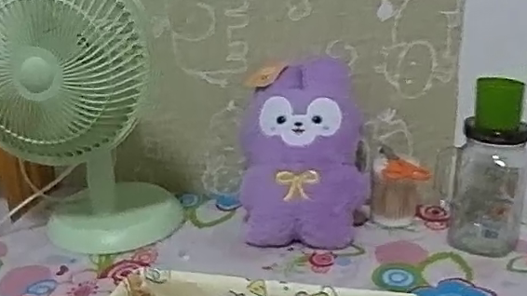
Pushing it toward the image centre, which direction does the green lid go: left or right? left
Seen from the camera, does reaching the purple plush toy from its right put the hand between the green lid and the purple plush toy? yes
